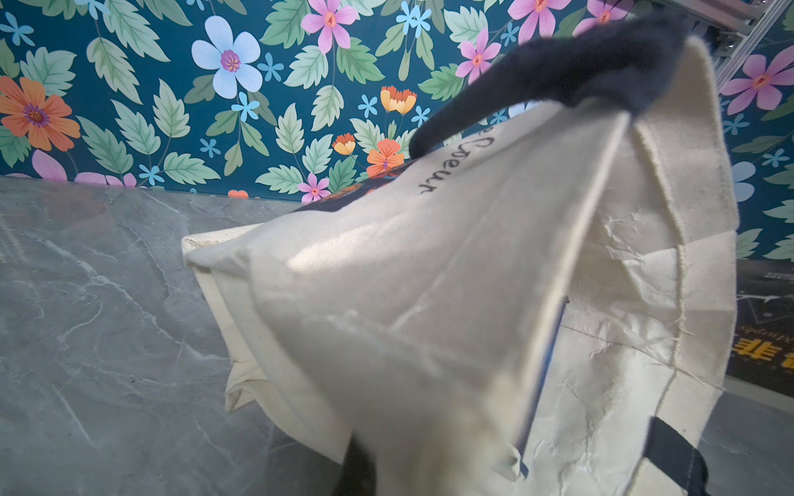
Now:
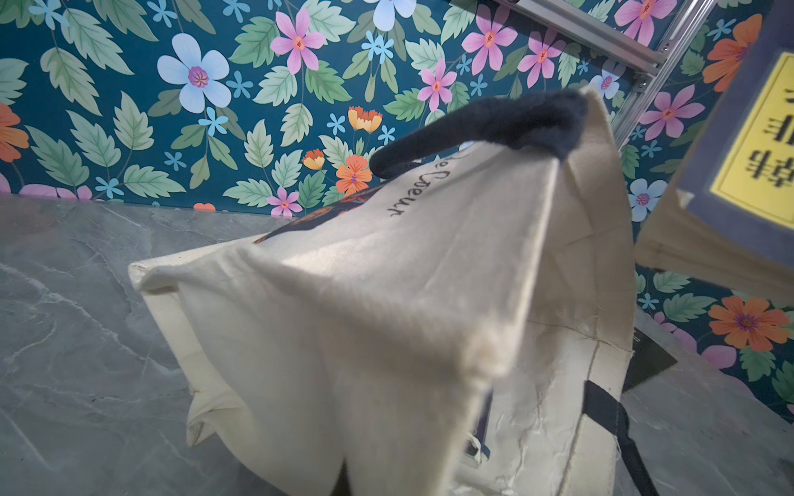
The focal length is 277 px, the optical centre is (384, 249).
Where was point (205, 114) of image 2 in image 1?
[237, 100]
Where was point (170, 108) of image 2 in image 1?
[204, 94]
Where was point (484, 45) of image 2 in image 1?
[534, 9]
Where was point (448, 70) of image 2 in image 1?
[491, 41]
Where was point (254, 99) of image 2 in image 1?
[285, 82]
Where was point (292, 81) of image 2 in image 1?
[323, 61]
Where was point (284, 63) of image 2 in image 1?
[315, 42]
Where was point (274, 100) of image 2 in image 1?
[305, 82]
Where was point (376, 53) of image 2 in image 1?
[412, 26]
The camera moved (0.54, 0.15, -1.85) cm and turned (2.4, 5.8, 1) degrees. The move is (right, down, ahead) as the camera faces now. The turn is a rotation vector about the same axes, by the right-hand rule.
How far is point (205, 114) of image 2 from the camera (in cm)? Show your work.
Same point in image 1: (237, 100)
Lens distortion: small, but non-square pixels can throw off triangulation
Estimated depth ≈ 41.1 cm
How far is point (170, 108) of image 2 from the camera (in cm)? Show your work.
Same point in image 1: (204, 94)
Lens distortion: small, but non-square pixels can throw off triangulation
Estimated depth ≈ 39.5 cm
